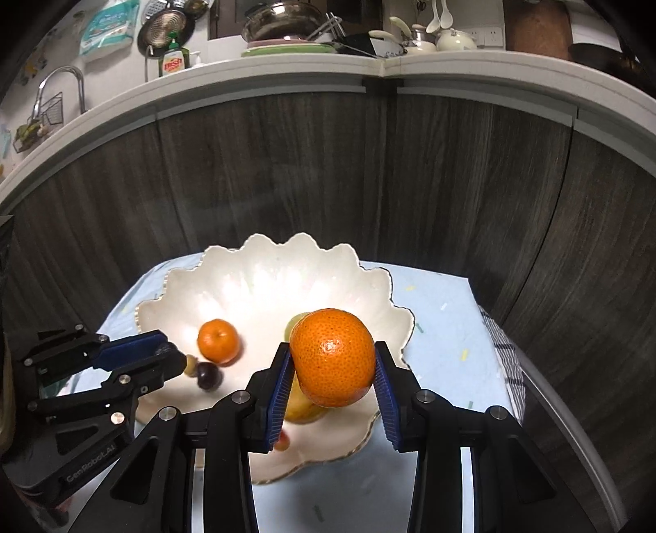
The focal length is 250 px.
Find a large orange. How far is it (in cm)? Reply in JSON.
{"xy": [331, 347], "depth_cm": 9.5}
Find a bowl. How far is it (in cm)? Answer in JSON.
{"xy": [256, 285], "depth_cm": 31.7}
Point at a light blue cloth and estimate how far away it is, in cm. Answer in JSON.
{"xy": [358, 493], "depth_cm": 15.1}
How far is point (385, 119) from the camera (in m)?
0.441
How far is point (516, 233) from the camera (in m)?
0.262
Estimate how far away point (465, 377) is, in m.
0.224
